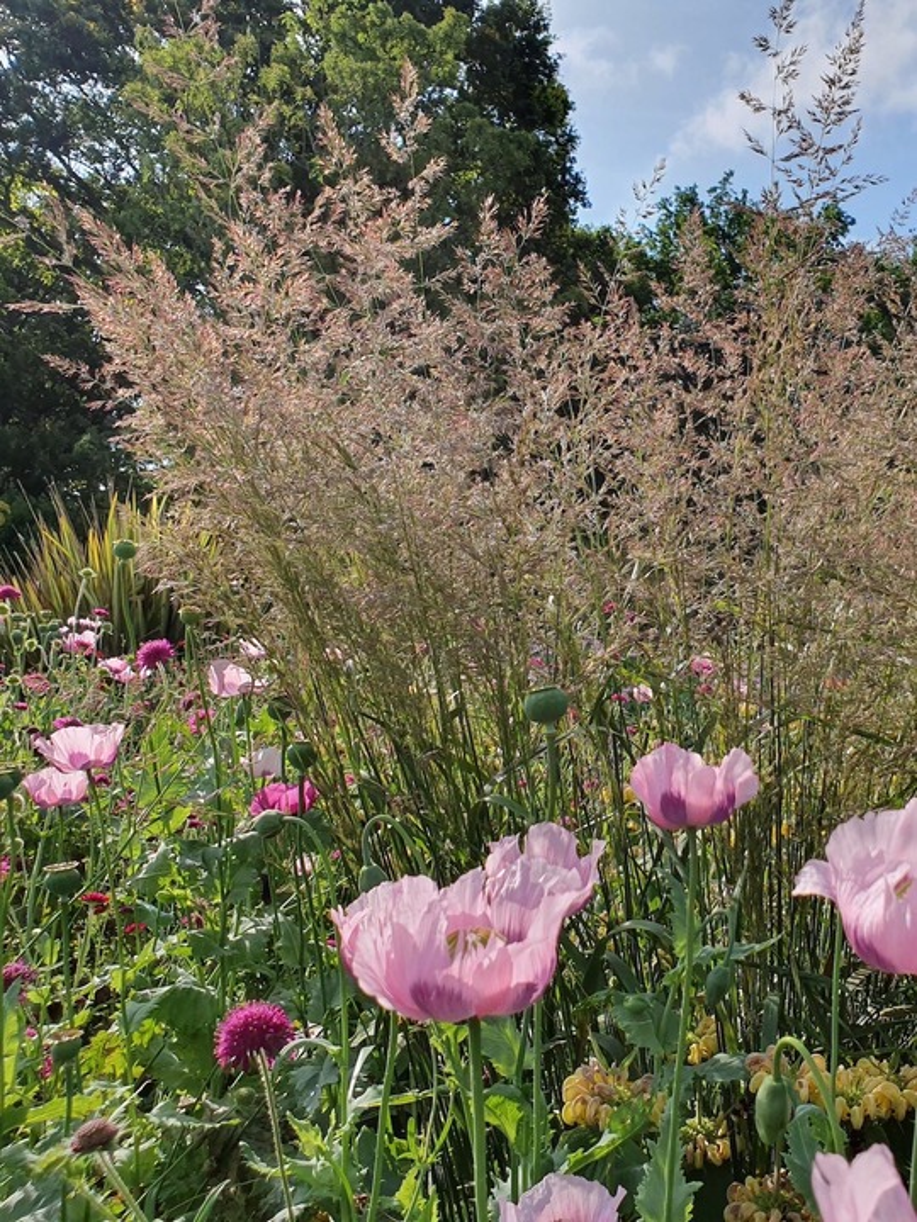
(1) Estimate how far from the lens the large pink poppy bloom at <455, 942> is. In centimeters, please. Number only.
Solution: 68.3
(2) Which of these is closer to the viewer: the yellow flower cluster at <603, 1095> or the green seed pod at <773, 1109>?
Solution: green seed pod
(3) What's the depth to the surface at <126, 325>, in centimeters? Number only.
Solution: 132.3
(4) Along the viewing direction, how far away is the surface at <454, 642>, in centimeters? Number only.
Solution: 127.3
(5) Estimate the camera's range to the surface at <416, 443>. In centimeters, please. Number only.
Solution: 130.9
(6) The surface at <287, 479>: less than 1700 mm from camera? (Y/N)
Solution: Y
